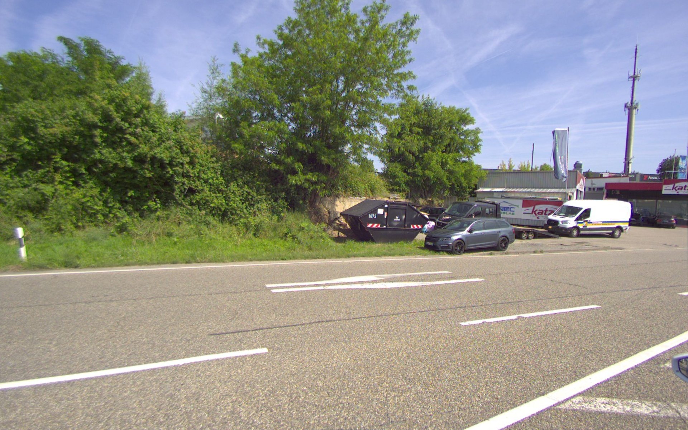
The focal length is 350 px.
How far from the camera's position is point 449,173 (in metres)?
31.2

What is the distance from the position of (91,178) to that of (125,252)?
14.0 feet

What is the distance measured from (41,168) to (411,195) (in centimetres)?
2379

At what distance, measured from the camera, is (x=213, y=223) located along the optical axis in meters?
14.1

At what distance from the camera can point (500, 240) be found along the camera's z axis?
16.4 meters

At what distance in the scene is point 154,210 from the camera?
13.4 metres

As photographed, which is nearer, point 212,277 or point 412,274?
point 212,277

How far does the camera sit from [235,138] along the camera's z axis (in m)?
16.0

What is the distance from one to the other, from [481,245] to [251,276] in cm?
1221

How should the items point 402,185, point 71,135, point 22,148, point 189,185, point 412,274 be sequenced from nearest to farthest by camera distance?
point 412,274, point 22,148, point 71,135, point 189,185, point 402,185

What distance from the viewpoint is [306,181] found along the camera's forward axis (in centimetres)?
1610

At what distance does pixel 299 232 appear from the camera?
47.8ft

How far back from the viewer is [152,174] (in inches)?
525

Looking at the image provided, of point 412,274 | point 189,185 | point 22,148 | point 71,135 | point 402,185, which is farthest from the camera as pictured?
point 402,185

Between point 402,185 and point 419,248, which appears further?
point 402,185

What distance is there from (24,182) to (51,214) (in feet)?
5.46

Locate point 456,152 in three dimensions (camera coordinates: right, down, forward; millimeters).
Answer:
(9921, -5611, 31867)

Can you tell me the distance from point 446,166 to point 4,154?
91.1 ft

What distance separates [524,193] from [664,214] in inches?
850

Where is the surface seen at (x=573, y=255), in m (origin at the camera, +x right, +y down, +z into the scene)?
(9.18, 1.48, 14.29)

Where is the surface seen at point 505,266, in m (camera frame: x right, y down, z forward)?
(5.00, 1.46, 11.10)

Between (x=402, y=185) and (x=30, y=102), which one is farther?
(x=402, y=185)

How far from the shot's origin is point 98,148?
497 inches
